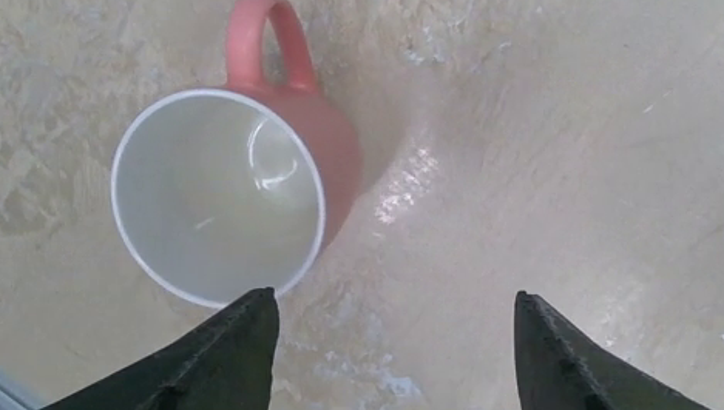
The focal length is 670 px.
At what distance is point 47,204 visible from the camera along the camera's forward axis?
38.2 centimetres

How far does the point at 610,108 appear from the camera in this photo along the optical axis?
302mm

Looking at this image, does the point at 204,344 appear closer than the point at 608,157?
Yes

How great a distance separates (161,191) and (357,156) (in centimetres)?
9.7

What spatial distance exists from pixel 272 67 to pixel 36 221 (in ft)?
0.541

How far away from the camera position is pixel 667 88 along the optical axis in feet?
0.965

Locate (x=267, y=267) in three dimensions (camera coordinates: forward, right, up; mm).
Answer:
(273, -37, -25)

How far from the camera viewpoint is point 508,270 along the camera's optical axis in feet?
1.092

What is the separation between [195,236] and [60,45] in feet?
0.507

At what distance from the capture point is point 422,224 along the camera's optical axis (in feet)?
1.105

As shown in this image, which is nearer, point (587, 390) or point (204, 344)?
point (587, 390)

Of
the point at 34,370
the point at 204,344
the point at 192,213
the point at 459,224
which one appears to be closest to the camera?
the point at 204,344

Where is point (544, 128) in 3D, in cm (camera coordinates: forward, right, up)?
(31.1, 8.8, 3.7)

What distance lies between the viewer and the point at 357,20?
1.045 feet

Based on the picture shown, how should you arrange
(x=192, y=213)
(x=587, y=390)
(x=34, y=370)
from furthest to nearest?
(x=34, y=370), (x=192, y=213), (x=587, y=390)

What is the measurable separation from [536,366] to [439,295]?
231 millimetres

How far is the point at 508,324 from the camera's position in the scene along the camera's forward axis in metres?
0.340

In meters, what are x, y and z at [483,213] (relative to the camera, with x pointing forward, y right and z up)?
(0.328, 0.061, -0.004)

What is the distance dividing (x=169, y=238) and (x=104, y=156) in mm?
126

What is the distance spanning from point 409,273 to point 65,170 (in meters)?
0.194

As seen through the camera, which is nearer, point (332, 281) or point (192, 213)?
point (192, 213)

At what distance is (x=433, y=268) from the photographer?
1.121ft

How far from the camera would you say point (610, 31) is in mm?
294
